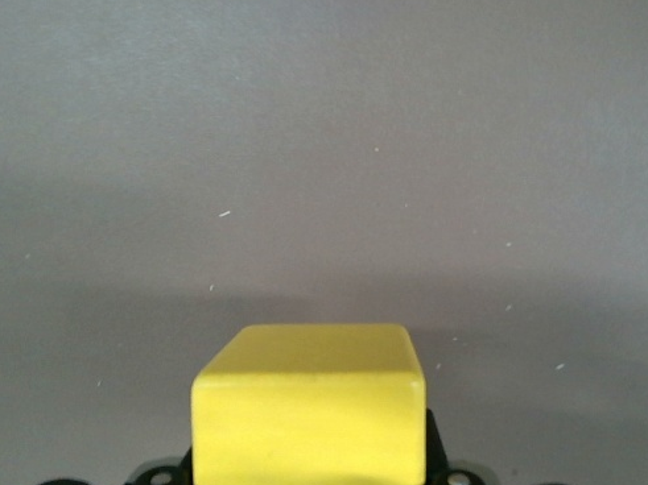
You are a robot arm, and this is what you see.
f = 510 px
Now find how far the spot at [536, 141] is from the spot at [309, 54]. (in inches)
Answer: About 3.8 inches
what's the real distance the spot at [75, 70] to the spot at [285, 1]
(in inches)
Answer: About 3.5 inches
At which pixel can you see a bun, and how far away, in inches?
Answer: Can't see any bun
